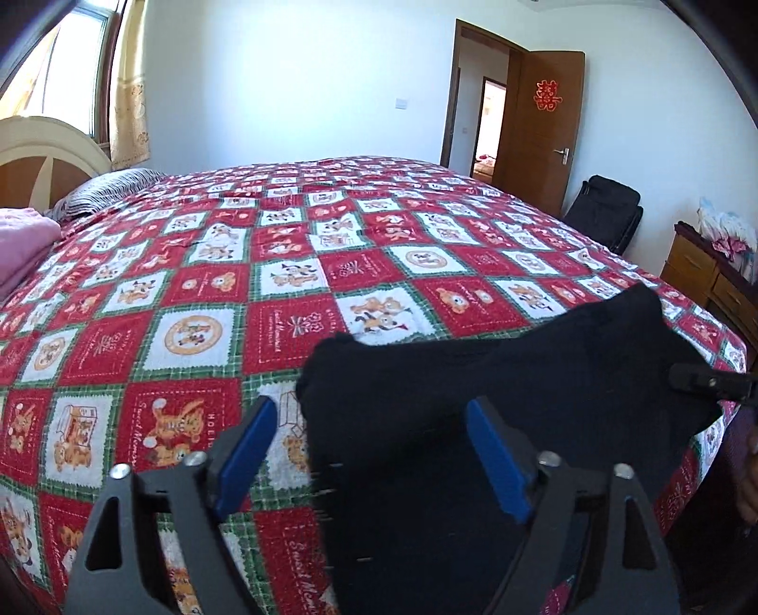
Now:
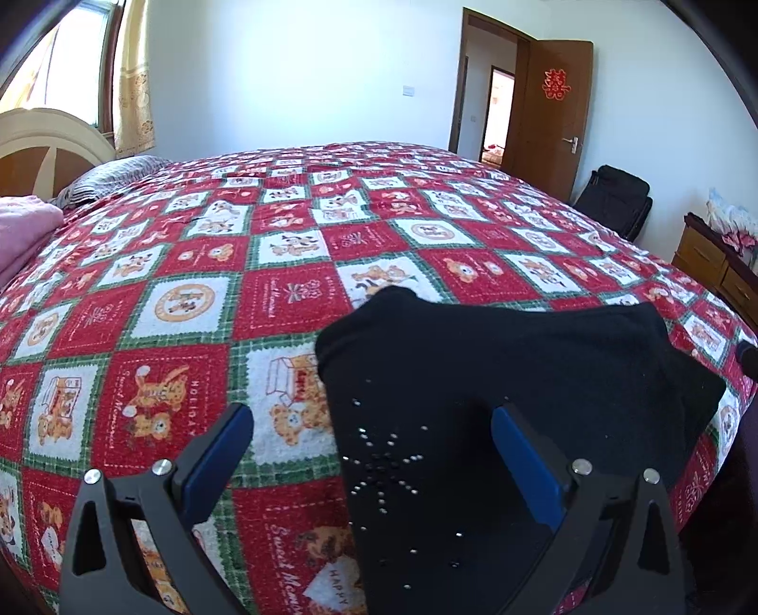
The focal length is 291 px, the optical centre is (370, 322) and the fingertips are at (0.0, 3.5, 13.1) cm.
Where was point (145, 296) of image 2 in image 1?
[153, 327]
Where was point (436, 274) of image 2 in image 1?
[429, 305]
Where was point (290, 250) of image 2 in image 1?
[290, 280]
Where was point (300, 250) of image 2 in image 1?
[300, 280]
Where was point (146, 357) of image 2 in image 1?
[161, 390]
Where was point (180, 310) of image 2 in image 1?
[189, 343]
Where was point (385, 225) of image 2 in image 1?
[380, 253]
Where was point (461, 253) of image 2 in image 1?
[453, 282]
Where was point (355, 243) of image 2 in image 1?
[352, 273]
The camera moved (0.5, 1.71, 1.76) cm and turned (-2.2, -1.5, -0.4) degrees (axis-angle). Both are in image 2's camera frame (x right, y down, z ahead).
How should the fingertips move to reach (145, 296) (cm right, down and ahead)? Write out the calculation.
Match in image 1: (153, 327)
Lens distortion: too large to triangulate
Depth by eye ≈ 19.4 cm
Right of the camera ≈ -19.3 cm
Down from the camera ≈ -2.2 cm
Offset = (right, down, depth) − fingertips = (-19.3, -2.2, 19.4) − (0.0, 3.5, 13.1) = (-19.3, -5.7, 6.3) cm
If I closed now, would that point be between the fingertips? no
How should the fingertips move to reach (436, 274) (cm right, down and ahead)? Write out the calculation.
Match in image 1: (429, 305)
Lens distortion: too large to triangulate
Depth by eye ≈ 25.2 cm
Right of the camera ≈ 5.9 cm
Down from the camera ≈ -4.3 cm
Offset = (right, down, depth) − fingertips = (5.9, -4.3, 25.2) − (0.0, 3.5, 13.1) = (5.9, -7.8, 12.1) cm
If I closed now, would that point be between the fingertips? no
